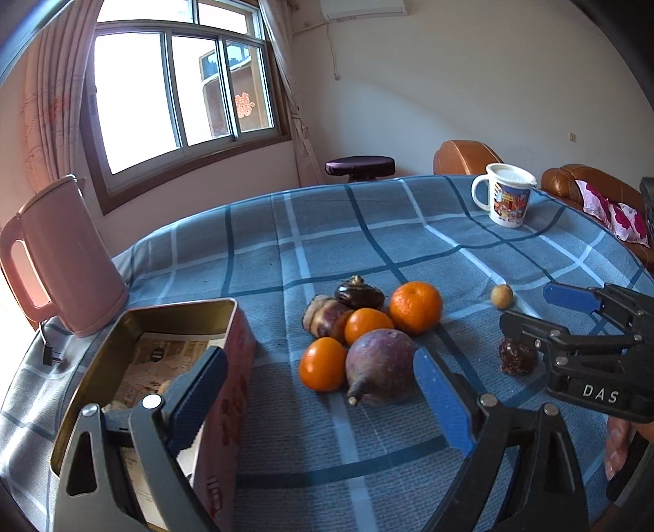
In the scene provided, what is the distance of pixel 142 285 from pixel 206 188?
3.850 ft

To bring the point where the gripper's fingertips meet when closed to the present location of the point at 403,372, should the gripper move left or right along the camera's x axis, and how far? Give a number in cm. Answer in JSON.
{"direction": "right", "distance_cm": 4.9}

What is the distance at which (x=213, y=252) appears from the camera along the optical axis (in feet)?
1.218

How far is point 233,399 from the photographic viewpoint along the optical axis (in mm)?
152

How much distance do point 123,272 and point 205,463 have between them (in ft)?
1.402

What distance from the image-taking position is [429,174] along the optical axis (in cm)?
217.2

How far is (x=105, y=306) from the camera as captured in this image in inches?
10.76

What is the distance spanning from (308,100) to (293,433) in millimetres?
2728

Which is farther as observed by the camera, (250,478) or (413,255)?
(413,255)

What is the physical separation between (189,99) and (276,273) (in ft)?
5.181

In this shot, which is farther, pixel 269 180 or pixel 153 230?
pixel 269 180

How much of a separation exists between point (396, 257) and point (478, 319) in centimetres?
13.9

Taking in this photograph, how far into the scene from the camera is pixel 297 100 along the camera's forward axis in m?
1.977

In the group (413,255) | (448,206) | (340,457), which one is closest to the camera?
(340,457)

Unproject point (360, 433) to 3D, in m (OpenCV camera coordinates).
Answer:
(0.027, 0.101, 0.140)

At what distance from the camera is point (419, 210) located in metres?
0.390

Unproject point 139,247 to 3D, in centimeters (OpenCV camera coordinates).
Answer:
(-33.4, -6.0, 37.5)

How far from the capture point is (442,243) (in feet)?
1.053

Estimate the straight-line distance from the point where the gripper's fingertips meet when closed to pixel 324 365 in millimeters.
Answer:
38

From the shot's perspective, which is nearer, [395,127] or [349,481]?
[349,481]

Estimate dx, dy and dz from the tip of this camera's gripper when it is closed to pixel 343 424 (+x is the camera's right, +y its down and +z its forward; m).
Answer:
(0.016, 0.062, 0.017)

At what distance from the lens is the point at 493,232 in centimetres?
34.1

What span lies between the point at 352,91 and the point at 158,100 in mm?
1777

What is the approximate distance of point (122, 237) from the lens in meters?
0.853

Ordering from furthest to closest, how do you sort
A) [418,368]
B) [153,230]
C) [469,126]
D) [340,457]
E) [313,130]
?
[313,130]
[469,126]
[153,230]
[340,457]
[418,368]

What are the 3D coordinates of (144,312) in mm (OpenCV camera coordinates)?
(-183, 33, 214)

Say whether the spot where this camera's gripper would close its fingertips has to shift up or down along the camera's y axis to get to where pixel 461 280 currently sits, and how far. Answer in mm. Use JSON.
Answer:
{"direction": "up", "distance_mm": 34}
